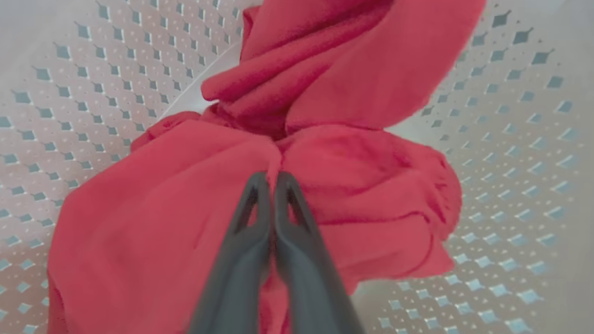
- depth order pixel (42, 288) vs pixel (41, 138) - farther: pixel (42, 288)
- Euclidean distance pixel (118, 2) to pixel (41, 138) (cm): 7.5
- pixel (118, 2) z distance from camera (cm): 14.6
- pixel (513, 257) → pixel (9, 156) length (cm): 22.3
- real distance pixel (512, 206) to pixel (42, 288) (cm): 25.2
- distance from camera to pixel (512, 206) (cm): 15.7
